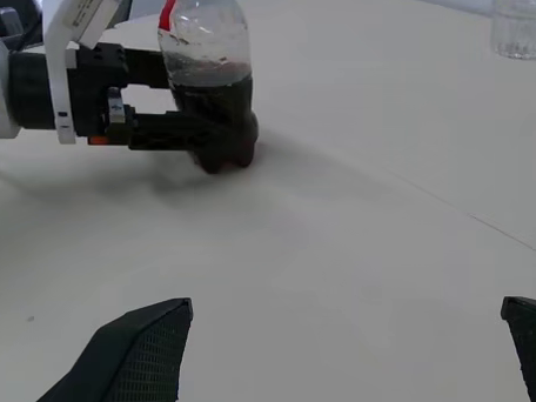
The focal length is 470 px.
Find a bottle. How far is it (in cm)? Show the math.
Location: (203, 33)
Edges: (169, 81), (250, 73)
Span in the image = √((250 − 169)² + (81 − 73)²) = 81 px
True span ≈ 5.5 cm
Depth = focal length × true span / span in the image = 470 × 5.5 / 81 = 31.9 cm
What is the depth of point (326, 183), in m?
0.346
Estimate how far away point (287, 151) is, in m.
0.381
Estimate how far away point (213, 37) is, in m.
0.298
